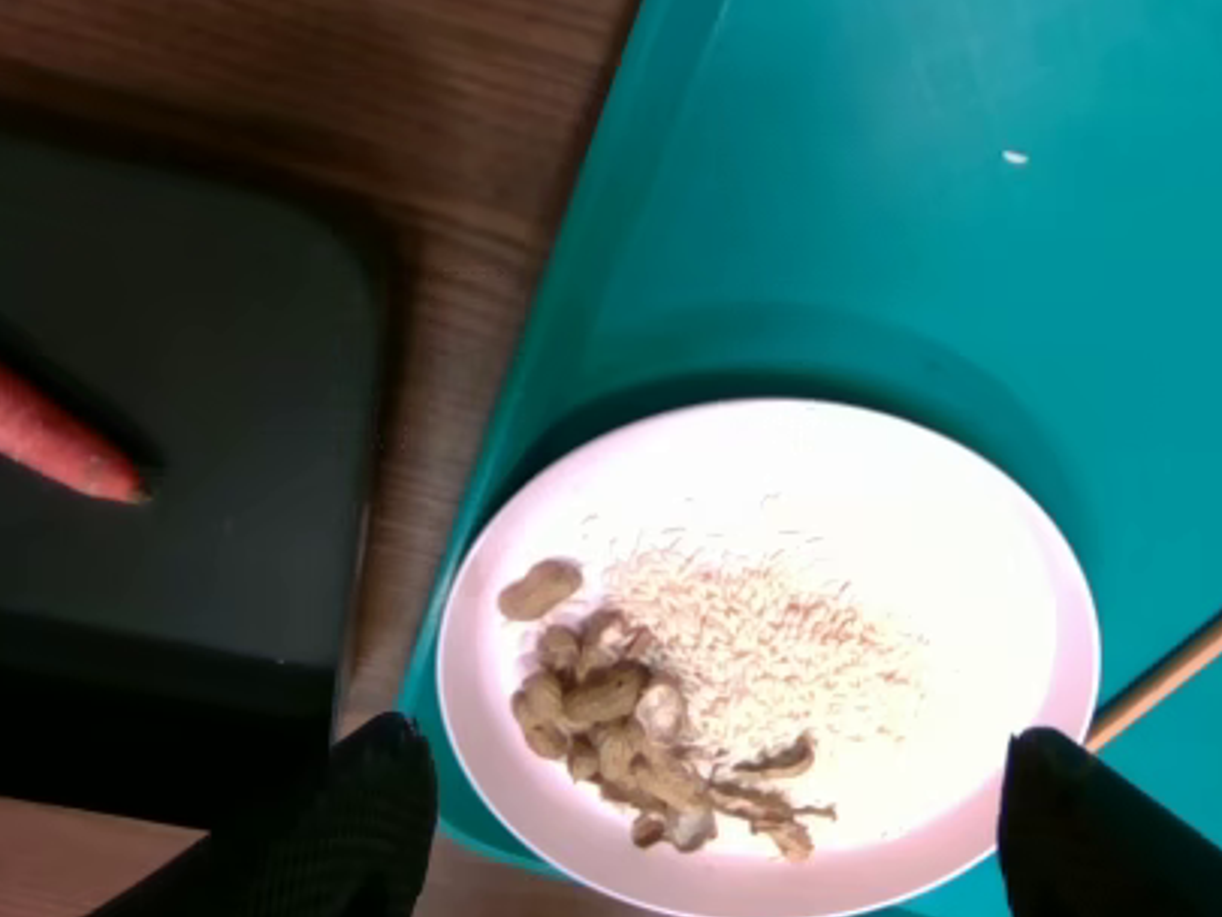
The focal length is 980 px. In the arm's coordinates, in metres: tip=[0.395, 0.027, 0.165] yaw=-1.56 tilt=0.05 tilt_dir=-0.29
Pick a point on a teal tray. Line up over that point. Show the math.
Teal tray: pixel (1145, 173)
Spot straight below the gripper: (708, 291)
Gap right in the image ≈ 0.105 m
Gap up in the image ≈ 0.031 m
Image right, in the arm's axes = (cos(yaw), sin(yaw)) = (cos(-1.56), sin(-1.56)) = (0.011, -1.000)
Image up, in the arm's axes = (-sin(yaw), cos(yaw)) = (1.000, 0.011)
Move = gap right · image right + gap up · image up = 0.105 · (0.011, -1.000) + 0.031 · (1.000, 0.011) = (0.032, -0.105) m
New position = tip + move = (0.395, 0.027) + (0.032, -0.105) = (0.427, -0.078) m
Length of the move = √(0.032² + (-0.105)²) = 0.110 m
Lined up before the move (within 0.02 m)? 0.110 ≥ 0.02, so no
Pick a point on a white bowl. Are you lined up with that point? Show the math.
White bowl: pixel (948, 547)
Spot straight below the gripper: (708, 291)
Gap right in the image ≈ 0.066 m
Gap up in the image ≈ -0.069 m
Image right, in the arm's axes = (cos(yaw), sin(yaw)) = (cos(-1.56), sin(-1.56)) = (0.011, -1.000)
Image up, in the arm's axes = (-sin(yaw), cos(yaw)) = (1.000, 0.011)
Move = gap right · image right + gap up · image up = 0.066 · (0.011, -1.000) + (-0.069) · (1.000, 0.011) = (-0.068, -0.067) m
New position = tip + move = (0.395, 0.027) + (-0.068, -0.067) = (0.327, -0.040) m
Length of the move = √((-0.068)² + (-0.067)²) = 0.095 m
Lined up (within 0.02 m)? 0.095 ≥ 0.02, so no
